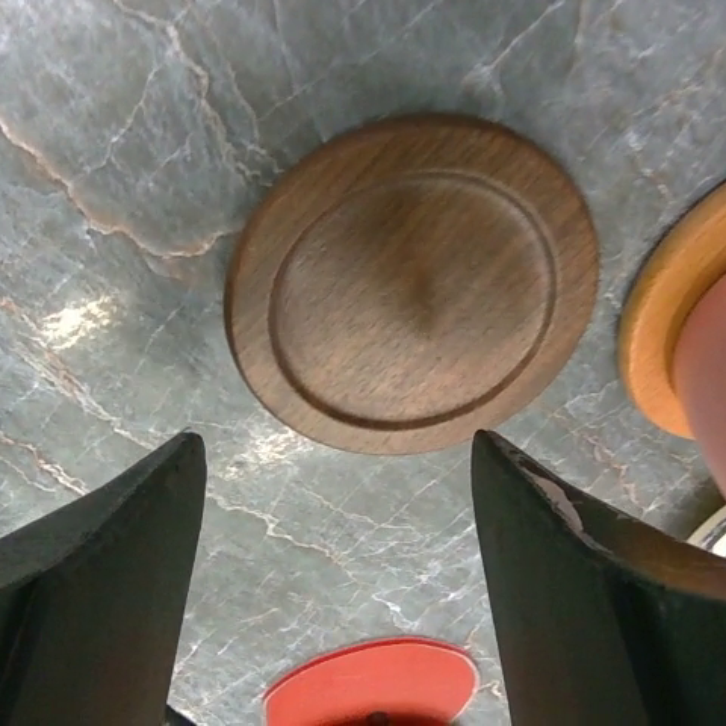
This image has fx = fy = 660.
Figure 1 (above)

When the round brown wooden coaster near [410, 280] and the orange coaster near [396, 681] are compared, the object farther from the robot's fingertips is the orange coaster.
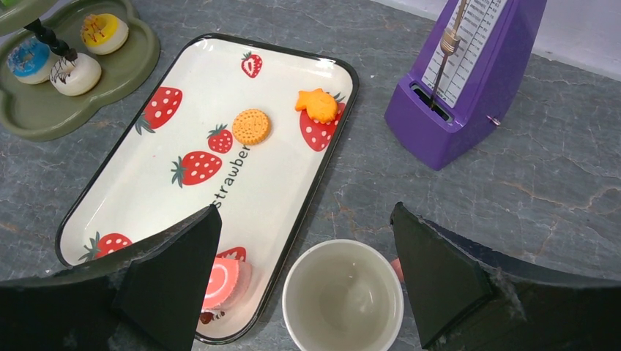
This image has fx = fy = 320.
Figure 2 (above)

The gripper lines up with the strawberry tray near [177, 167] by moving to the left.
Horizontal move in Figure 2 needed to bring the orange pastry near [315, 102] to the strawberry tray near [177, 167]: left.
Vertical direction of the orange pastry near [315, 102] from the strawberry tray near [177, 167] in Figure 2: up
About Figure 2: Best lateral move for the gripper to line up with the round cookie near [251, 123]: left.
